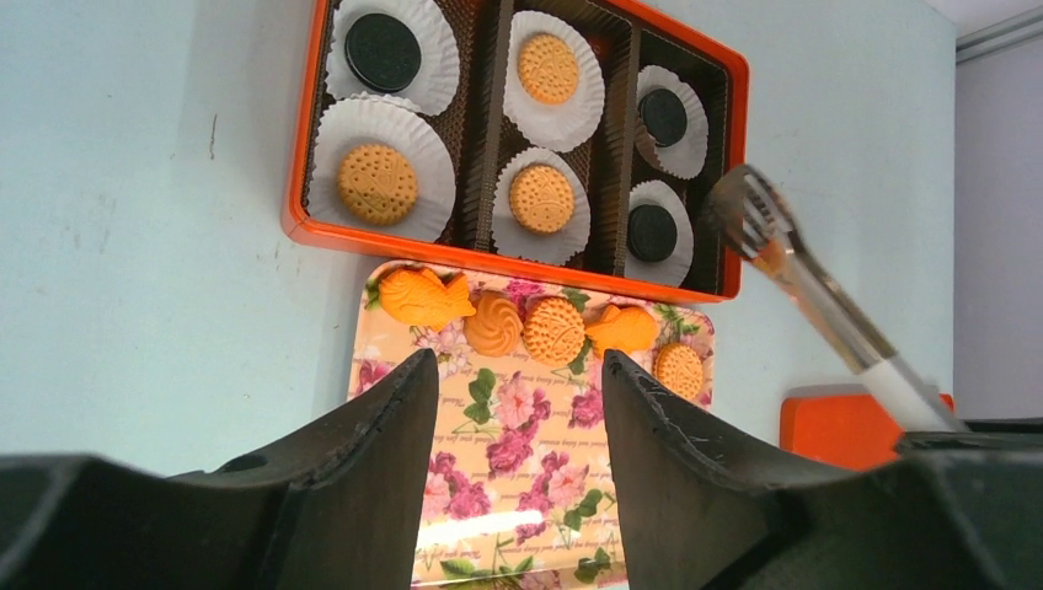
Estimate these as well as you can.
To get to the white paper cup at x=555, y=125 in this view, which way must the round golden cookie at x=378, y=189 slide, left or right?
right
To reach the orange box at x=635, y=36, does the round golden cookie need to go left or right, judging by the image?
right
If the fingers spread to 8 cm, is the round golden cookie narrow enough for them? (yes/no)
Yes
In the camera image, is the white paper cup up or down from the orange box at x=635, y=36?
down
